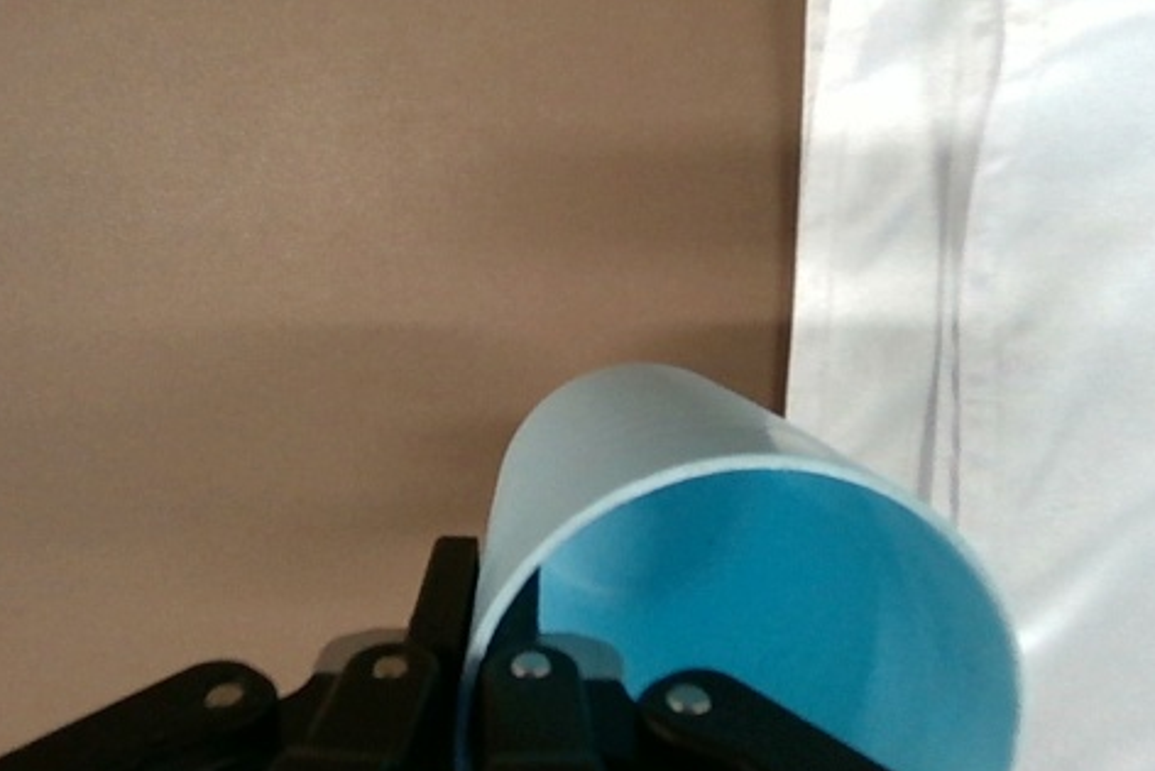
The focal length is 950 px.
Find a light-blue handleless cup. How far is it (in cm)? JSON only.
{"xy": [696, 534], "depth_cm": 20.7}
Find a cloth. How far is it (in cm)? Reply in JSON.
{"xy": [1055, 324], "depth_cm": 25.8}
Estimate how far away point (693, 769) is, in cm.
10.2
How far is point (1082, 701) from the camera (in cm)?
26.8
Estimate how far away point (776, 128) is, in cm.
25.8
